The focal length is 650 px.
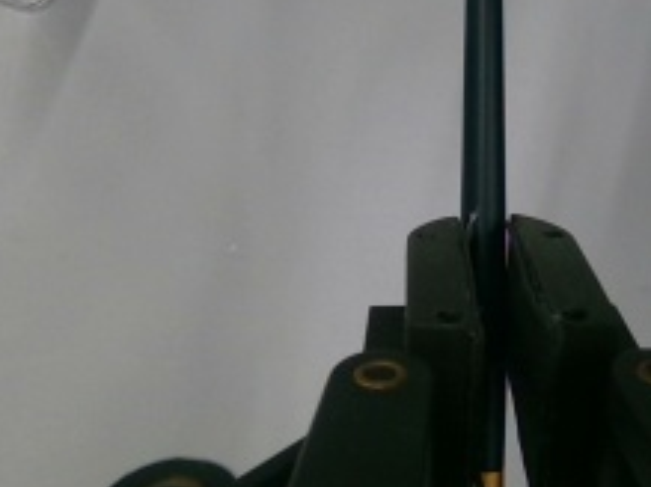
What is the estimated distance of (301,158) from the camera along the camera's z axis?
22.4 cm

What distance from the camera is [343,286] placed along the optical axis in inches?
8.44

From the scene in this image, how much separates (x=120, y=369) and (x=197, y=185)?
6.6 centimetres

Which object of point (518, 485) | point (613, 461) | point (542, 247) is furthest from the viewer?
point (518, 485)

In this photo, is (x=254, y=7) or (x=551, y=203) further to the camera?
(x=254, y=7)

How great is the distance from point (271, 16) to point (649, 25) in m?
0.134

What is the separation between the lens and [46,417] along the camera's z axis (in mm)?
224

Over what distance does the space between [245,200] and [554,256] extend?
0.153m

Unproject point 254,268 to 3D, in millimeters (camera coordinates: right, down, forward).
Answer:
(-23, 8, 221)

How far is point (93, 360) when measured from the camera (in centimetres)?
22.5

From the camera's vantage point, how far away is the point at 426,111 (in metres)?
0.220

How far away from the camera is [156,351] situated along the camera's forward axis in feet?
0.726

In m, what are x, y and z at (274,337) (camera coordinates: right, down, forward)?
(-0.016, 0.031, 0.215)

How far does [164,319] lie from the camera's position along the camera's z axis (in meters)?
0.223

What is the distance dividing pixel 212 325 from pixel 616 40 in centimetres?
16.9

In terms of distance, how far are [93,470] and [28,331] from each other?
0.051 m

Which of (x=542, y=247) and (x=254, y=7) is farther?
(x=254, y=7)

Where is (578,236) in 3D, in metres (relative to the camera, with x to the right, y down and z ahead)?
(0.083, -0.002, 0.203)

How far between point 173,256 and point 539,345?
0.169 metres

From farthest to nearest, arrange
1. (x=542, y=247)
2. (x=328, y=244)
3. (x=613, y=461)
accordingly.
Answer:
1. (x=328, y=244)
2. (x=542, y=247)
3. (x=613, y=461)

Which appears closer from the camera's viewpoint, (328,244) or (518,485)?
(518,485)

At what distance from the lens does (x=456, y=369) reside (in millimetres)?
73

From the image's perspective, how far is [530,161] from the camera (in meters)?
0.210
